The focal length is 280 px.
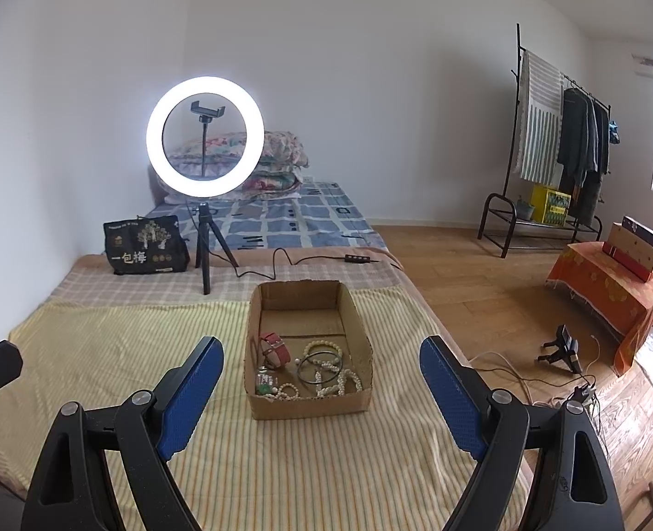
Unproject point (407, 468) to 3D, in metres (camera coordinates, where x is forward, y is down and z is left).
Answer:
(0.280, 0.255, -0.103)

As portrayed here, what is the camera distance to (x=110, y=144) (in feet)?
2.497

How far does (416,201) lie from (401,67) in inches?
38.34

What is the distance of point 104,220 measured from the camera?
31.11 inches

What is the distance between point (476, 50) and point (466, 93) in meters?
0.397

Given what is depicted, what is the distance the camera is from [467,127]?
67.75 inches

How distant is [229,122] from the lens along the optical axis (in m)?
1.499

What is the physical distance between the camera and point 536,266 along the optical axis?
1558mm

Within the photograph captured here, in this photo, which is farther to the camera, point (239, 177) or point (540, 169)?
point (540, 169)

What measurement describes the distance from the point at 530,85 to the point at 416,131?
37.03 inches

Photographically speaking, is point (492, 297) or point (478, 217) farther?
point (478, 217)

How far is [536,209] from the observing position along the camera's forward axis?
1677 mm

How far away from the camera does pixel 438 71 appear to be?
151.1cm

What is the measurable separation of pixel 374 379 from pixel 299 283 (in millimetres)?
228

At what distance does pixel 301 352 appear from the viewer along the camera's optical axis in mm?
457

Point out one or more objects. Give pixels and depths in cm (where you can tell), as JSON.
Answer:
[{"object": "open cardboard box", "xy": [254, 338]}, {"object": "small tripod", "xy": [564, 350]}, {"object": "yellow striped cloth", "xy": [111, 357], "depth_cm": 38.6}, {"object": "black printed bag", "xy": [146, 246], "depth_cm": 62.3}, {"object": "red strap watch", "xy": [275, 347], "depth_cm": 39.4}, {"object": "switch", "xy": [355, 258], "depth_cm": 77.1}]

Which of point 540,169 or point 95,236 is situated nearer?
point 95,236

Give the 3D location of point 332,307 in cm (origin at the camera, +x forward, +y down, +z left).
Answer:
(56.3, 8.4, -1.2)
